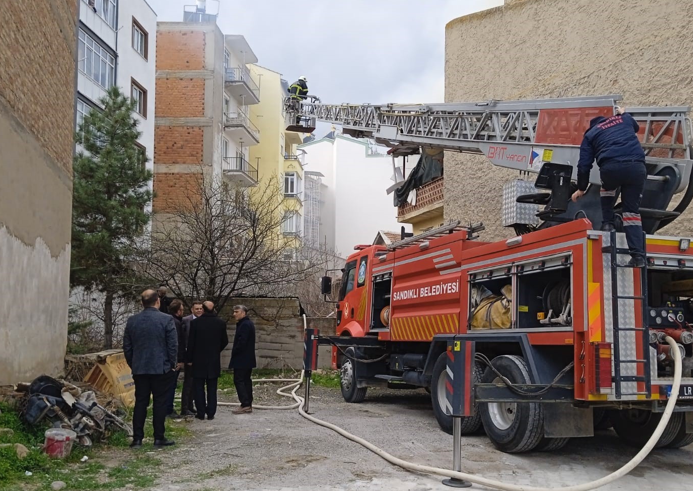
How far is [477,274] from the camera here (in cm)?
890

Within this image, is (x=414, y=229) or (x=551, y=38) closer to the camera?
(x=551, y=38)

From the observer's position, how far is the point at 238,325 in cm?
1095

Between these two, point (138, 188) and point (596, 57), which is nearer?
point (596, 57)

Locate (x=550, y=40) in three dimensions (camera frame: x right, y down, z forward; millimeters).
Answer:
(4371, -4392, 14879)

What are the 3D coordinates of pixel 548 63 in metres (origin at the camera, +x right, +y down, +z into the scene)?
(4.33, -3.89, 14.88)

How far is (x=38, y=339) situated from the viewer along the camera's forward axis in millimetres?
10046

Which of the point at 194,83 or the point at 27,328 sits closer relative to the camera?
the point at 27,328

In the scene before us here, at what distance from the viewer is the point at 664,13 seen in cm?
1219

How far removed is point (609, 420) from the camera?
8977 mm

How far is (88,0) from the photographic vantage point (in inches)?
903

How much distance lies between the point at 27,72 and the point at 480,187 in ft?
34.4

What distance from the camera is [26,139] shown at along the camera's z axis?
383 inches

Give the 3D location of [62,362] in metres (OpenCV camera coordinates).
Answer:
(-4.74, 1.95, 11.53)

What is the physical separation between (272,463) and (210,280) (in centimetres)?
1015

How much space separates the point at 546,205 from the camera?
8.68m

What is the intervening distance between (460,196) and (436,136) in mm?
5534

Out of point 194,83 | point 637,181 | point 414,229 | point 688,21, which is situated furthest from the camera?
point 194,83

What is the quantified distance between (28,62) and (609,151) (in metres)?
7.79

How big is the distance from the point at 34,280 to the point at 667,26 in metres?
11.2

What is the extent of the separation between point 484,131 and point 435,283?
270cm

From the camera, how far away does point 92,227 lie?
660 inches

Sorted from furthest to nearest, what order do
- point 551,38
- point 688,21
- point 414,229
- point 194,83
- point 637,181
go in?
point 194,83, point 414,229, point 551,38, point 688,21, point 637,181
